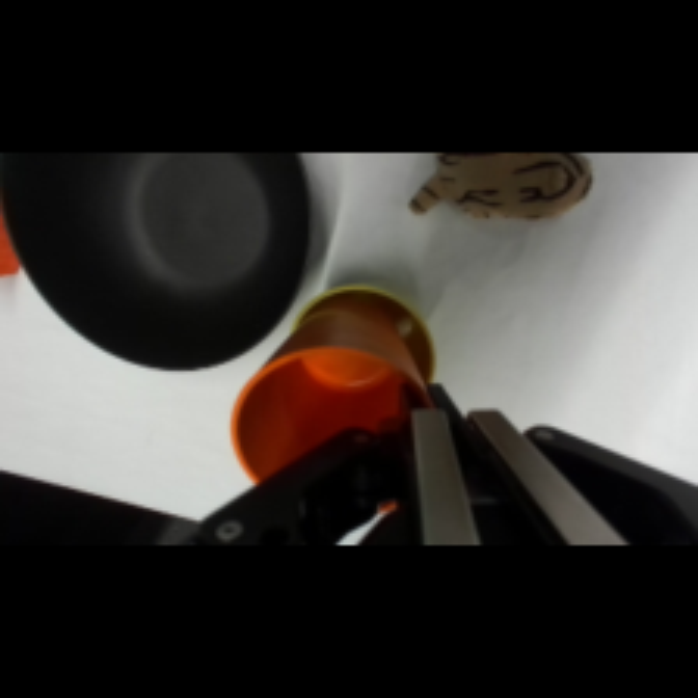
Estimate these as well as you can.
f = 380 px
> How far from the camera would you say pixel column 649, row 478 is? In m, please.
0.087 m.
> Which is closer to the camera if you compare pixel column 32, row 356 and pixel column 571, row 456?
Pixel column 571, row 456.
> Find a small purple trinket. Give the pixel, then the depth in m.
Not visible.
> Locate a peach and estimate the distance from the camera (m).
No peach visible.
